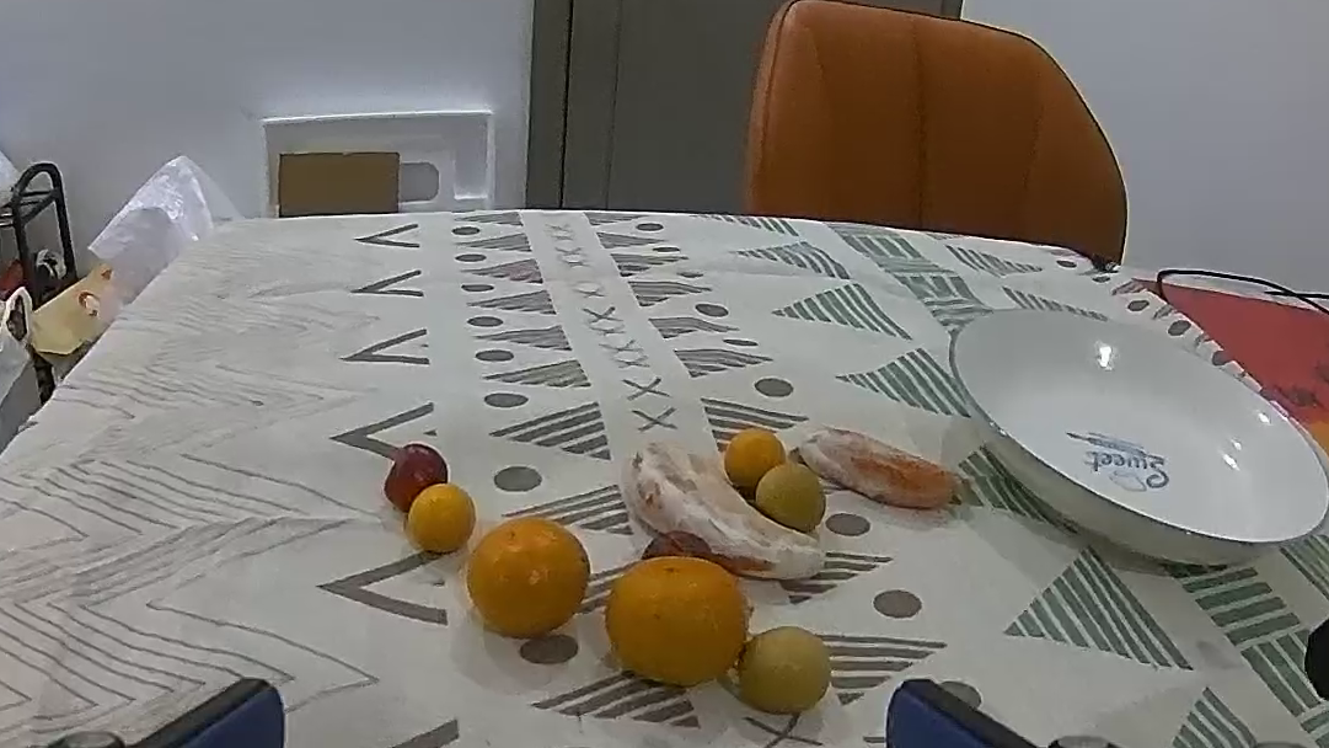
Which thirds line could the white plate at pixel <1121, 428> reach without crossing the centre of the frame: left or right? Format: JSON
Answer:
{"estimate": "right"}
If you pull the red fruit at pixel <417, 466> toward the centre of the photo, on which side of it are you, left or right? Format: JSON
Answer:
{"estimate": "right"}
